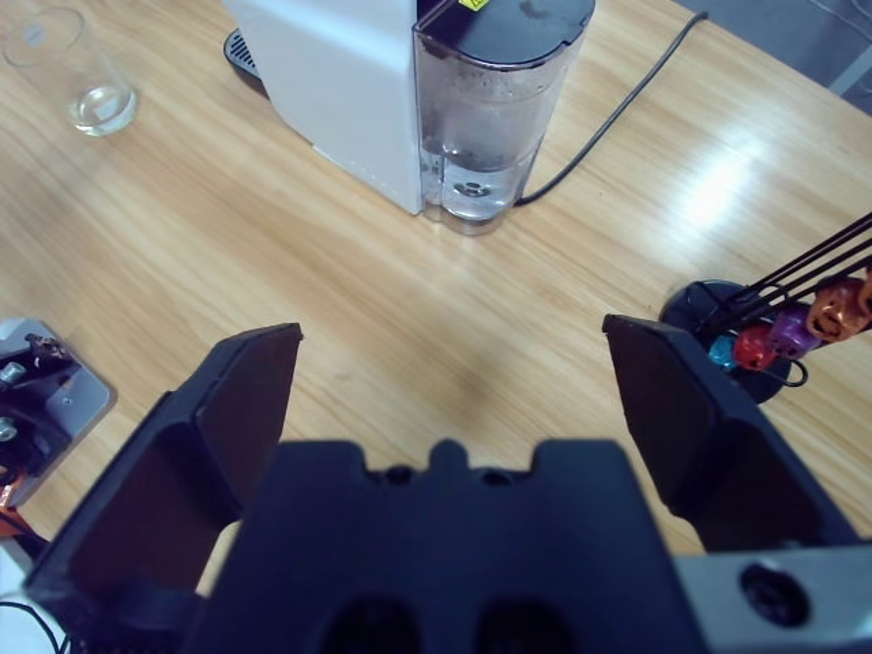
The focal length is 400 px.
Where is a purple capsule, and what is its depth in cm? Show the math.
Position in the image: (792, 341)
Endpoints: (783, 311), (800, 357)
Apparent span = sqrt((800 - 783)^2 + (357 - 311)^2) = 49 px
Physical span ≈ 3.0 cm
Distance from the camera = focal length * physical span / apparent span = 400 * 3.0 / 49 = 24.5 cm
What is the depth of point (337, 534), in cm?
4.5
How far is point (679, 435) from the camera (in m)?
0.084
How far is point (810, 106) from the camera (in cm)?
43.1
